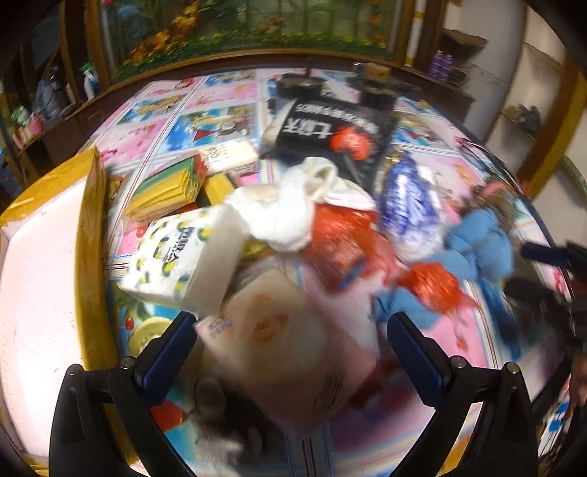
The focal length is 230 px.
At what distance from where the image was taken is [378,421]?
0.304ft

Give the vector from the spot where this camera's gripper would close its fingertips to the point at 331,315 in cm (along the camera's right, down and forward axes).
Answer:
(2.3, 0.6, 0.0)

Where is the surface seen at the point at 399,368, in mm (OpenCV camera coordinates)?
(65, 73, 111)

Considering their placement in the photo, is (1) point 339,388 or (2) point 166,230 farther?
(2) point 166,230

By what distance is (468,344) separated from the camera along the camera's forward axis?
0.380 ft

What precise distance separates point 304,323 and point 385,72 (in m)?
0.322

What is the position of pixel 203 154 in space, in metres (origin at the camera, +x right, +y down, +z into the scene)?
(-0.084, -0.088, 0.189)

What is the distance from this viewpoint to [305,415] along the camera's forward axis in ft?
0.266

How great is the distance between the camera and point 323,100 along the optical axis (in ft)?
0.495

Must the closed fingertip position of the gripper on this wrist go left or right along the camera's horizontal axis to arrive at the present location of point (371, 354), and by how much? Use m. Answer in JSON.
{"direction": "right", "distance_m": 0.047}

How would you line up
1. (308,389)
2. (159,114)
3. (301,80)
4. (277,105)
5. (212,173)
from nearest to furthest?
1. (308,389)
2. (212,173)
3. (301,80)
4. (277,105)
5. (159,114)

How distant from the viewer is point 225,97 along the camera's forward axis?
330mm

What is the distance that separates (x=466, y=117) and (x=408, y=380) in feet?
6.075

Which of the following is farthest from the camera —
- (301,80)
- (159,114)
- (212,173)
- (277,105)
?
(159,114)

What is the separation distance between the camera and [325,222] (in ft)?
0.417

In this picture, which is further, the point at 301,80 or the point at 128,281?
the point at 301,80

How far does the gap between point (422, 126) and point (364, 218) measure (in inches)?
12.73

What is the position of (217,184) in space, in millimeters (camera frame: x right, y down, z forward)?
(-59, -49, 163)

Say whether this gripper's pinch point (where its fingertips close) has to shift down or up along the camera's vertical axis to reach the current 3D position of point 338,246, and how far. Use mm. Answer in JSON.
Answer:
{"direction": "up", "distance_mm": 35}

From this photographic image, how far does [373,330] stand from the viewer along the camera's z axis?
12.5cm

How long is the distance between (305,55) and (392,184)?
1.247m

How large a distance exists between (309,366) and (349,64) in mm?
1419

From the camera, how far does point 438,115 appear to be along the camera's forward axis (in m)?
0.364

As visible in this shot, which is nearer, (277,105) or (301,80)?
(301,80)

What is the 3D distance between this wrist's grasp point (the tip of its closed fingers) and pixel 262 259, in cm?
3.4

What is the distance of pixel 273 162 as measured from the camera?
21.2 cm
